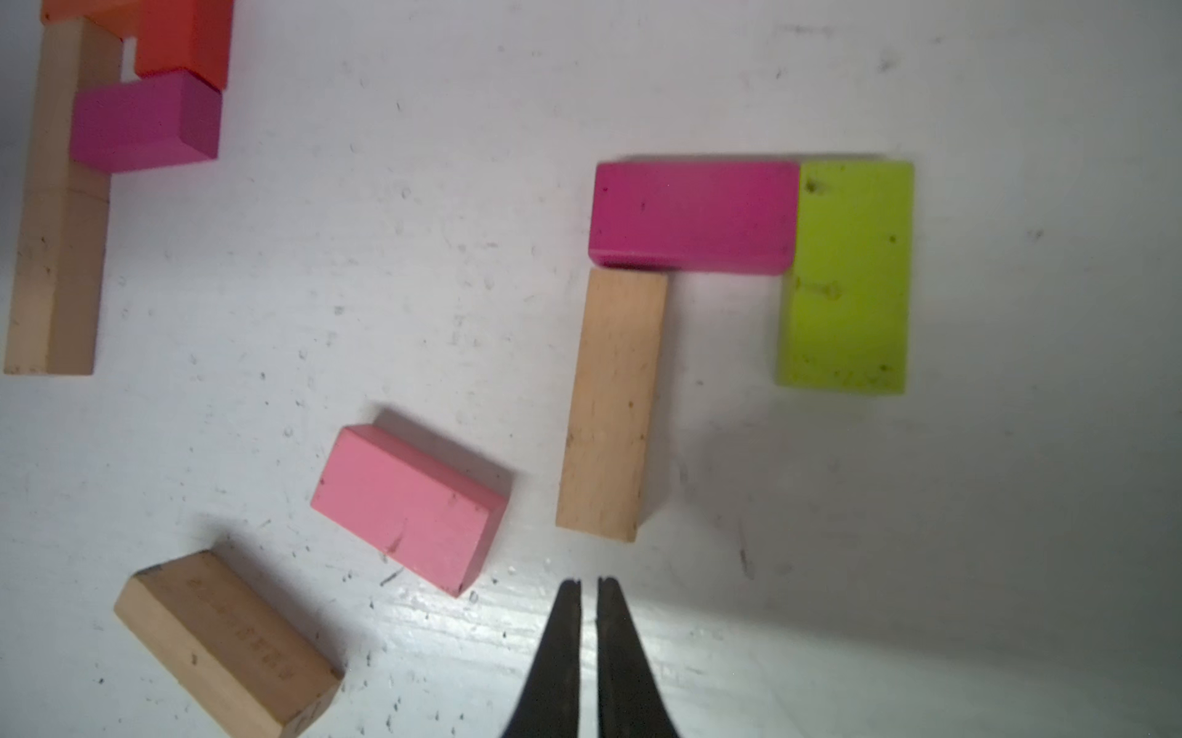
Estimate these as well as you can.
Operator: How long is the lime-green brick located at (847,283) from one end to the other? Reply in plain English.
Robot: 6.1 centimeters or so.
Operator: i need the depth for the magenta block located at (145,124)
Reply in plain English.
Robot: Estimated at 16.9 centimeters.
